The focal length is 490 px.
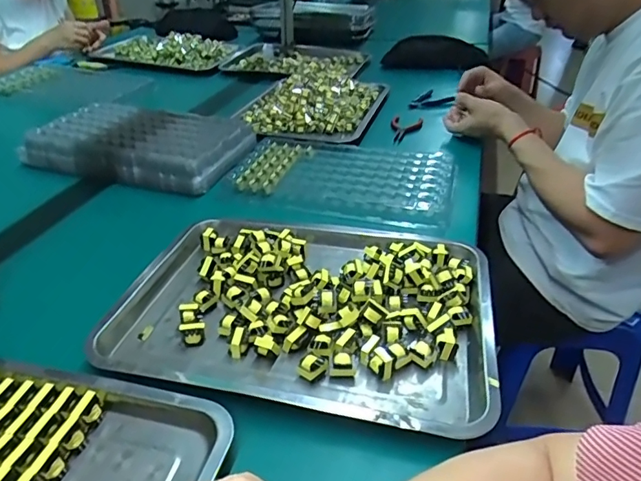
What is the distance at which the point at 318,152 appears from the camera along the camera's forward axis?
0.851 meters

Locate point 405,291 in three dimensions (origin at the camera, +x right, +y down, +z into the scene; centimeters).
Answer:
(9.6, 5.8, 55.1)

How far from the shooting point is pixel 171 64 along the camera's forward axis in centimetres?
134.7

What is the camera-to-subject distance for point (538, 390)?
1325mm

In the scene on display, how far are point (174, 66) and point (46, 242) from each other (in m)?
0.647

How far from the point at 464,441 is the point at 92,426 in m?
0.309

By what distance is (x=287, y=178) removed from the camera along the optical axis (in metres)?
0.757

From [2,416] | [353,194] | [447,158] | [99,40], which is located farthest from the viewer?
[99,40]

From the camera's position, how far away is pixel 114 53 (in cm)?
143.4

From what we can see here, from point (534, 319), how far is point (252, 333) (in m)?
0.615

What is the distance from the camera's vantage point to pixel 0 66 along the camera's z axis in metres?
1.330

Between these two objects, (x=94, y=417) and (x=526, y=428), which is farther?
(x=526, y=428)

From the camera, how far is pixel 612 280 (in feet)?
2.704

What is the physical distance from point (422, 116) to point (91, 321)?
2.566ft

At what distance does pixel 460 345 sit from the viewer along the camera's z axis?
48.7cm

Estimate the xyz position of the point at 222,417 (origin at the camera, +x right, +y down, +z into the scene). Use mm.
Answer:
(-81, 147, 403)

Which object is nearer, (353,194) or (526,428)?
(353,194)

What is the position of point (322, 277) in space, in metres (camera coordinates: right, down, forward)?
(0.003, 0.041, 0.540)

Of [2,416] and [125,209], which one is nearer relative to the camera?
[2,416]

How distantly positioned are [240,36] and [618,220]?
1.400 meters

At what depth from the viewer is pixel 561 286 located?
0.856 meters

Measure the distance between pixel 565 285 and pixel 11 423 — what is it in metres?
0.819

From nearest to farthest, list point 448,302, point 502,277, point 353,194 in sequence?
point 448,302, point 353,194, point 502,277
